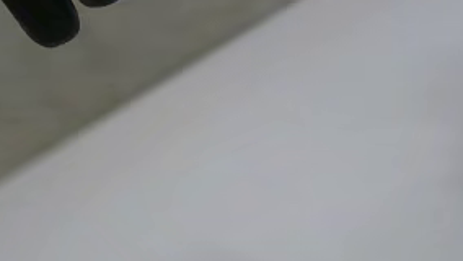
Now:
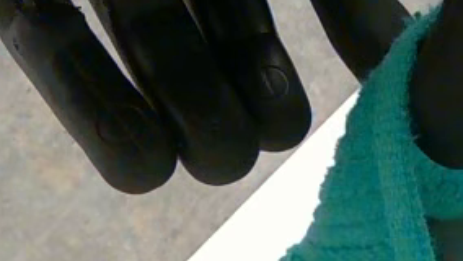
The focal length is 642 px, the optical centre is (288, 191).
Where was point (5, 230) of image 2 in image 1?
out of view
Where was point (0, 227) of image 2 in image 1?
out of view
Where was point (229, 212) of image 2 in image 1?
out of view
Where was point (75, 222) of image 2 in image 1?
out of view
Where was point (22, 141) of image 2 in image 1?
out of view
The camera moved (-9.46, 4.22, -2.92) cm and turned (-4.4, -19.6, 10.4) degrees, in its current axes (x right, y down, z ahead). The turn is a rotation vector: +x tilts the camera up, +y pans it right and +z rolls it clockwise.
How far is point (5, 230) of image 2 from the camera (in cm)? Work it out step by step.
Same point in image 1: out of view, so can't triangulate
Depth ≈ 59.0 cm
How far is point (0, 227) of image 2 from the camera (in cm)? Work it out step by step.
Same point in image 1: out of view, so can't triangulate
Depth ≈ 58.8 cm
